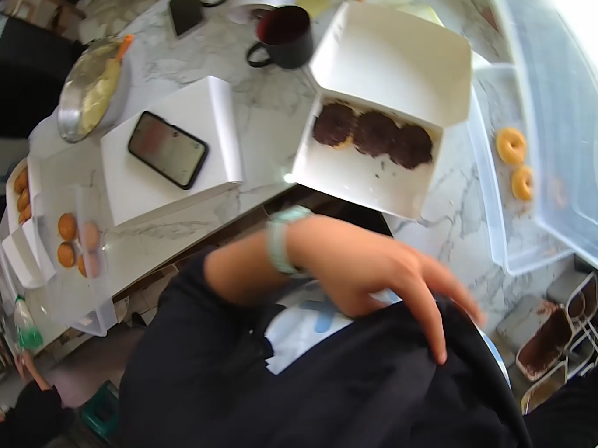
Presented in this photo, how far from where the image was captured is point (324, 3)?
0.396 meters

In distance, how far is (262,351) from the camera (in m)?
0.195

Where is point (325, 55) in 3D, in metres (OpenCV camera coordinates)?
(0.032, -0.233, 0.317)

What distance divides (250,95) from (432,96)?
30.0 centimetres

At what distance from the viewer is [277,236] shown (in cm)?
21.8

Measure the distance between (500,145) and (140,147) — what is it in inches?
24.42

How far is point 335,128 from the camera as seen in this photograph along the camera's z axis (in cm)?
37.8

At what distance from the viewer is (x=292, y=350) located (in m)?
0.182

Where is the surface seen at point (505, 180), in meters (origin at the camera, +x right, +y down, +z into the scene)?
(0.362, -0.079, 0.369)

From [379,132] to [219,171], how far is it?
0.809ft

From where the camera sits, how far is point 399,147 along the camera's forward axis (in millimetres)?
361

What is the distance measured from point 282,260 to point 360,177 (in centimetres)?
22.8

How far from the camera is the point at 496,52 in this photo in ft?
1.131

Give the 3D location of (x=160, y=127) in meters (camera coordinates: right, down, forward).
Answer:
(-0.231, -0.157, 0.383)

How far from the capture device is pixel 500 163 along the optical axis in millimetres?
365

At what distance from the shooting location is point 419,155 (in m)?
0.362

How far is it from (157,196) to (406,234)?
0.419m

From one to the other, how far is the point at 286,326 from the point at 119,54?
1.773 feet
